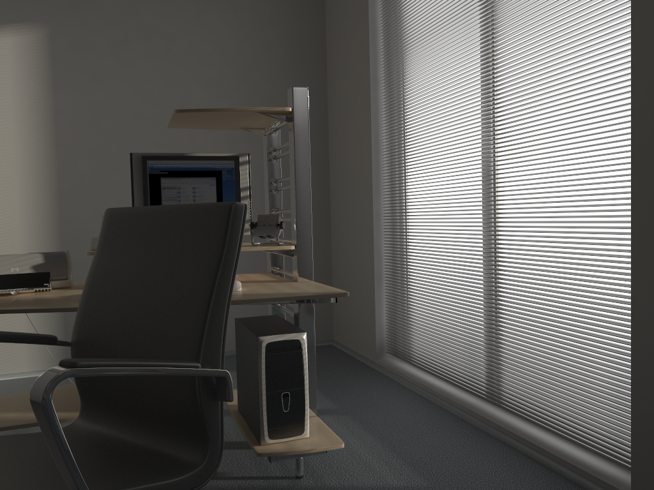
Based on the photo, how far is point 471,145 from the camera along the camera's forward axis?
9.24 ft

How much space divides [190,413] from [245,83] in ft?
11.2

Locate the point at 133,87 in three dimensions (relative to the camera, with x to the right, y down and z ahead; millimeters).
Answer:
(-1343, -1098, 3936)

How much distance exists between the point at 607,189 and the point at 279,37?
289 cm

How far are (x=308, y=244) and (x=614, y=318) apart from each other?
1.21 m

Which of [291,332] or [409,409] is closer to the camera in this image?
[291,332]

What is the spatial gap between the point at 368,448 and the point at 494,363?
29.0 inches

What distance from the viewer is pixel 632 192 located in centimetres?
183

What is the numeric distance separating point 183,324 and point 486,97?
1960 mm

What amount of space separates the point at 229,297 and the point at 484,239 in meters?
1.75

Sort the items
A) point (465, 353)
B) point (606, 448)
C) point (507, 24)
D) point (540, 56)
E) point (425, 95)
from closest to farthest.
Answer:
1. point (606, 448)
2. point (540, 56)
3. point (507, 24)
4. point (465, 353)
5. point (425, 95)

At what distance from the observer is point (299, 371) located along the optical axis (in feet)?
7.19

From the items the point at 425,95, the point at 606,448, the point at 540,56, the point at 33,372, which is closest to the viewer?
the point at 606,448

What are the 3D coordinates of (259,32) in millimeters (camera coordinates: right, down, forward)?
(-502, -1588, 4222)

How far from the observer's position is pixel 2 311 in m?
1.86

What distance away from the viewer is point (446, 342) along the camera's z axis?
3089 millimetres

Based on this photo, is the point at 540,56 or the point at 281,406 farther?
the point at 540,56

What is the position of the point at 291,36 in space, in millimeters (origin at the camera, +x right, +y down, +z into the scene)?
(-270, -1592, 4310)

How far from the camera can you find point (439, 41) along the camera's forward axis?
9.90 feet

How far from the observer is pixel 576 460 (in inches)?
85.3

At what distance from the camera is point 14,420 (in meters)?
2.11

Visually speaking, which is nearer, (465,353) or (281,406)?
(281,406)

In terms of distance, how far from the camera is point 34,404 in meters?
0.87
